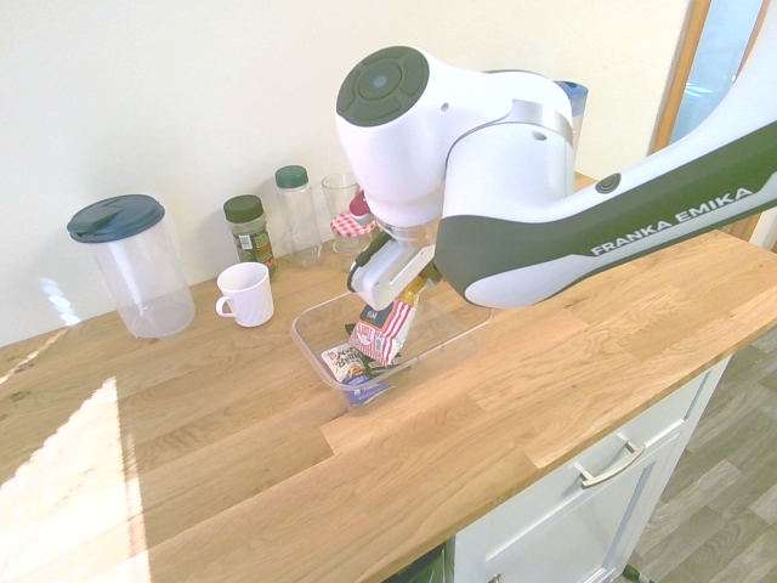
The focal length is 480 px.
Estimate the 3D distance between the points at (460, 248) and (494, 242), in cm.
2.5
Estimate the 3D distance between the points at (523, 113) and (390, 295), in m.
0.249
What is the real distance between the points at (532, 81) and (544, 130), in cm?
4.1
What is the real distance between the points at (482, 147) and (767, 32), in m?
0.159
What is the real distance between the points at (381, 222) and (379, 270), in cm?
5.3
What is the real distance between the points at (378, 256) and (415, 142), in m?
0.164
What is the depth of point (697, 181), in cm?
23.9
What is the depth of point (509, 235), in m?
0.301
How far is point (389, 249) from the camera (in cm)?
48.2
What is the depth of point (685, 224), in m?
0.266
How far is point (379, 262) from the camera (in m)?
0.479
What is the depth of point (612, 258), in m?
0.298
